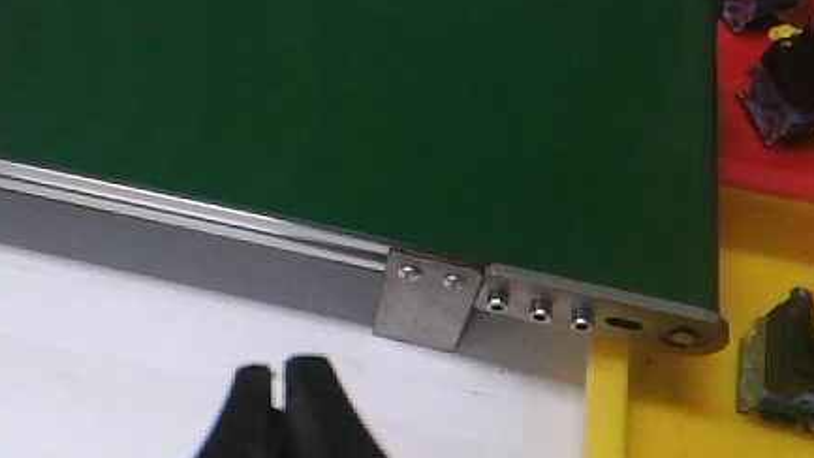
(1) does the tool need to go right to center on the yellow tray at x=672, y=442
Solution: yes
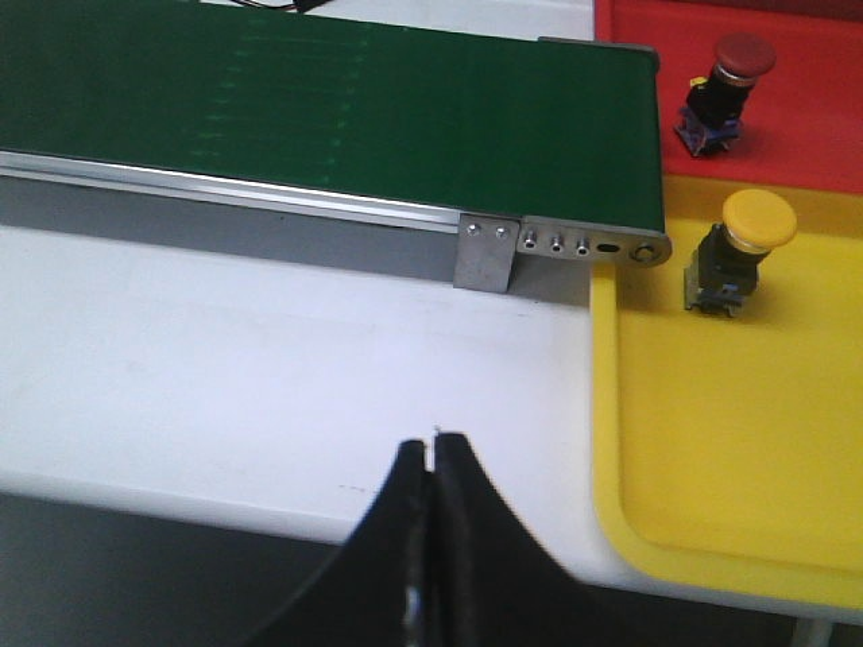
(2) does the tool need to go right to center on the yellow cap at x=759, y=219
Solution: yes
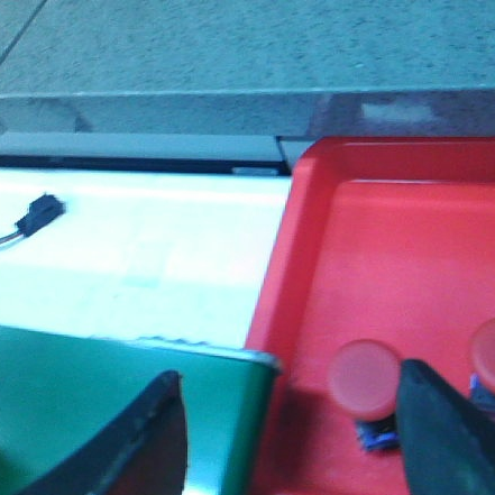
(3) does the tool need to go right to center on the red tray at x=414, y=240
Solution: yes
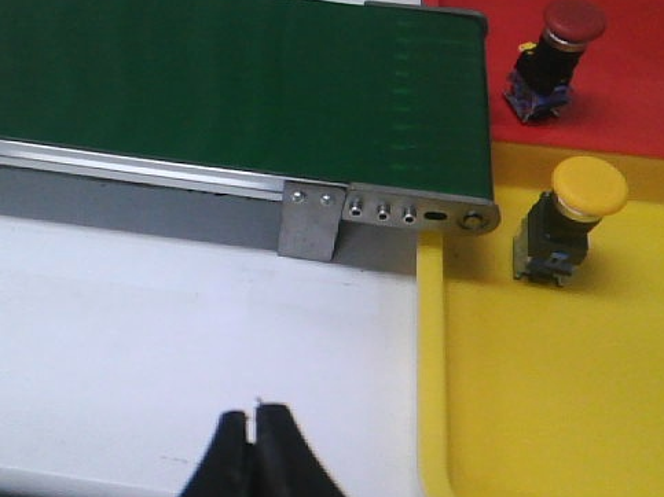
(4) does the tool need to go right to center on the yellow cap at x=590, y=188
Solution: yes
